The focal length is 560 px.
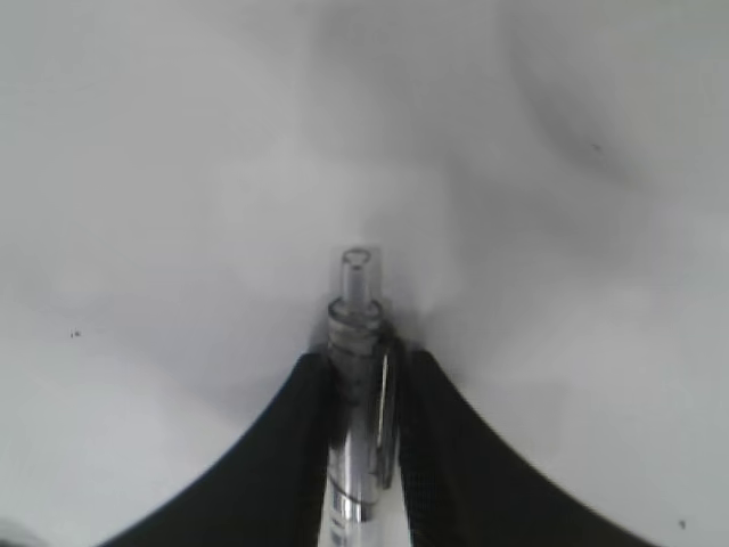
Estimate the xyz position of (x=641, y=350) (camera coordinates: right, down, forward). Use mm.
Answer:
(58, 21, 118)

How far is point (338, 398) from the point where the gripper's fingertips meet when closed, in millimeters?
12

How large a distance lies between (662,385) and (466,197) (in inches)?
2.44

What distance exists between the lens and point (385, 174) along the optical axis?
0.10 metres

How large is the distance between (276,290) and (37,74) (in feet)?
0.19

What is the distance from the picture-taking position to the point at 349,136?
3.95 inches

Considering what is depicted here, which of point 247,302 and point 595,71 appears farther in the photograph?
point 247,302

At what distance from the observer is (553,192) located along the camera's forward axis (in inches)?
4.09

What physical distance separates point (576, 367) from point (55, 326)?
11.1 cm

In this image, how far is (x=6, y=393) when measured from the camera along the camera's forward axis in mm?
127

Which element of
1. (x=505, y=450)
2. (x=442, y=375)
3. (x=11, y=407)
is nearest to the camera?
(x=505, y=450)

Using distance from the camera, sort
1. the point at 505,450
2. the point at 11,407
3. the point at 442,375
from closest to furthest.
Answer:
the point at 505,450 < the point at 442,375 < the point at 11,407

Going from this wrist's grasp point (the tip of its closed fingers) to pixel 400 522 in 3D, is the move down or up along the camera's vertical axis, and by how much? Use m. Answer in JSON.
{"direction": "down", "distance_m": 0.041}

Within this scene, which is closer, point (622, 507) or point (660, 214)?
point (660, 214)

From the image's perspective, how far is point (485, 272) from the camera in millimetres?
111

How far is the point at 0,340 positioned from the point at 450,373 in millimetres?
97

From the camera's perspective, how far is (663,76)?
95 mm

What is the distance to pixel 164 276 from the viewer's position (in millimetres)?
113

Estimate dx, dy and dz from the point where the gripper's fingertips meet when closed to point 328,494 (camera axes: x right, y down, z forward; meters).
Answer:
(-0.007, 0.027, 0.000)

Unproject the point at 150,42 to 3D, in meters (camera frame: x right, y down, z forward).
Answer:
(-0.036, -0.035, 0.095)

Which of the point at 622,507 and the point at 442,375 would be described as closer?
the point at 442,375

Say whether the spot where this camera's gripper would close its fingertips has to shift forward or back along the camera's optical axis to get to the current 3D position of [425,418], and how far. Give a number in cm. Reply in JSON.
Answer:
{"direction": "back", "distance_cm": 3.2}

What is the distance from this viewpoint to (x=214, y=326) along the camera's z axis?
11.8cm

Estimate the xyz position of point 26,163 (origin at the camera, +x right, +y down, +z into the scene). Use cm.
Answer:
(-6.3, -1.6, 10.4)

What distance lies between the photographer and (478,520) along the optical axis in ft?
0.21

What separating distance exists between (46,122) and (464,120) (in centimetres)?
7.4
